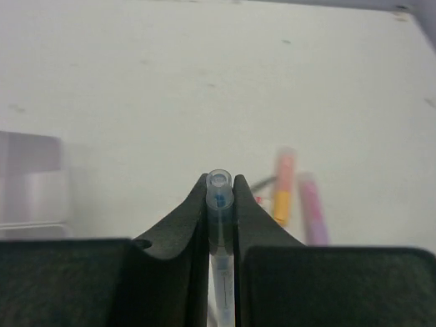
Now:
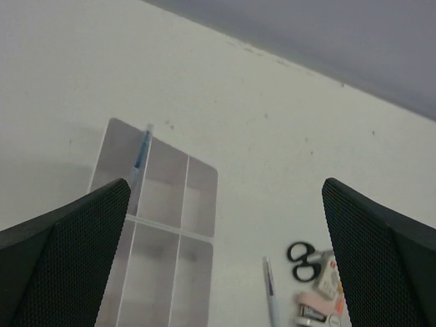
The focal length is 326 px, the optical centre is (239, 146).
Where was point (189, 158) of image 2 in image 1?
[9, 136]
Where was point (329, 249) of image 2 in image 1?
[254, 182]
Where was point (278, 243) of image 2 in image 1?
hidden
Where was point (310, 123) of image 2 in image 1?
[203, 54]
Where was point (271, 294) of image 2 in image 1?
hidden
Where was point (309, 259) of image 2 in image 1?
hidden
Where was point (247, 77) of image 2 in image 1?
[111, 26]
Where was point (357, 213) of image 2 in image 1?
on the gripper
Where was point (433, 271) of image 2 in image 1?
on the gripper
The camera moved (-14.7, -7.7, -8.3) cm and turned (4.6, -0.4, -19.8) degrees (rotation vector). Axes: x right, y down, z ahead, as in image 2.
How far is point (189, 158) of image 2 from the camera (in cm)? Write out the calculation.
In image 1: (9, 136)
Lens distortion: small
Without the rotation = (9, 136) rotated by (-4.6, 0.4, 19.8) degrees = (27, 86)
Disparity in x = 27 - 189 = -162 px
Pixels from centre = 27 - 239 = -212 px
Depth = (focal length · move right - pixels from centre · move ahead) / disparity = (326 · (-14.7) - (-212) · (-8.3)) / (-162) = (-4792.2 - 1759.6) / (-162) = -6551.8 / (-162) = 40.4 cm
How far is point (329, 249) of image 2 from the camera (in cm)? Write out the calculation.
In image 1: (254, 182)
Lens distortion: small
Without the rotation = (254, 182) rotated by (-4.6, 0.4, 19.8) degrees = (239, 212)
Disparity in x = 239 - 329 = -90 px
Pixels from centre = 239 - 239 = 0 px
Depth = (focal length · move right - pixels from centre · move ahead) / disparity = (326 · (-14.7) - 0 · (-8.3)) / (-90) = (-4792.2 - 0) / (-90) = -4792.2 / (-90) = 53.2 cm
